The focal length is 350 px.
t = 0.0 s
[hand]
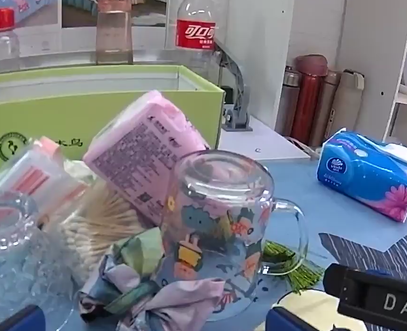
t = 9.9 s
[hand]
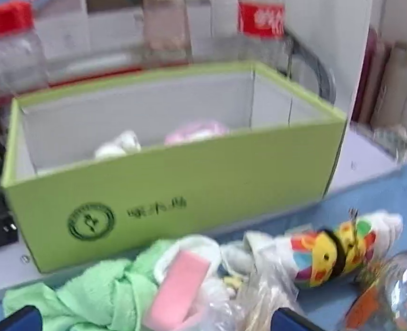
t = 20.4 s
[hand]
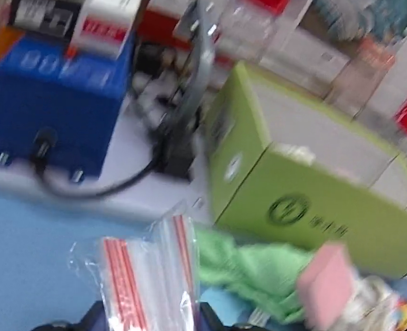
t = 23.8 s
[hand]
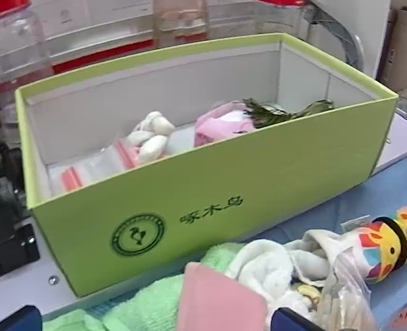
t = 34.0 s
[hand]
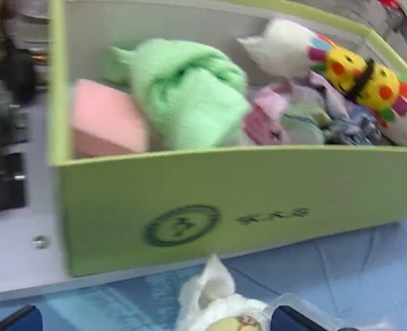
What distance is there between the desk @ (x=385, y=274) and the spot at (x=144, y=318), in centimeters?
19.0
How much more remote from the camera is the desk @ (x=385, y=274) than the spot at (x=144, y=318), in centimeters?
7.0
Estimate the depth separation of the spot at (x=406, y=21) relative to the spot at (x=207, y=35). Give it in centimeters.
7.6
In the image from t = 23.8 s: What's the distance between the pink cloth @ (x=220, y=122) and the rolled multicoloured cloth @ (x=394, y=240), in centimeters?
17.2
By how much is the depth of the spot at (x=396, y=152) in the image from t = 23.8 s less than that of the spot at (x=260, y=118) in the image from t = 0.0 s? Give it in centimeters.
26.3
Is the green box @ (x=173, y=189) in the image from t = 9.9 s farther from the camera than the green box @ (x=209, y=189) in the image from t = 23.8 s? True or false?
True
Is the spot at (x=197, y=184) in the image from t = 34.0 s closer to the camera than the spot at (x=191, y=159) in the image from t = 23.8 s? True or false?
True
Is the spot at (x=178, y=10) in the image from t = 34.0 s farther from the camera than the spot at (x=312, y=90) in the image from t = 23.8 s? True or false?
False
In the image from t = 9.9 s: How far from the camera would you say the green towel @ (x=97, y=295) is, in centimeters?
20.0
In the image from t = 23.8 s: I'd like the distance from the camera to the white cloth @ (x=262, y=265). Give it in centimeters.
19.7
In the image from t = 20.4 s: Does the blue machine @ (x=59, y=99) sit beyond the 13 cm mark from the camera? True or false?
True
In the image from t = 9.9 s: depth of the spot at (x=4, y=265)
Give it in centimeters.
25.1
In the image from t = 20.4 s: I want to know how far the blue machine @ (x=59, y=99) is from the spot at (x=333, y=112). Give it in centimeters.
31.5
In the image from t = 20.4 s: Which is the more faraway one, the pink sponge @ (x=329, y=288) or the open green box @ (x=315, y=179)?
open green box
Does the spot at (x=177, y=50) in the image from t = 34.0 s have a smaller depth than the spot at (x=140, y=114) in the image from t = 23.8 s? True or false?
True
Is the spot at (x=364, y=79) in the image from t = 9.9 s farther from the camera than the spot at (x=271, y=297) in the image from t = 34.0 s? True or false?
True
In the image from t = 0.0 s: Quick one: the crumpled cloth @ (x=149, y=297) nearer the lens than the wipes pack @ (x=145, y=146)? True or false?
True
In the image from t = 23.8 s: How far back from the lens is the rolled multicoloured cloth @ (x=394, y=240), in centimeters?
22.0
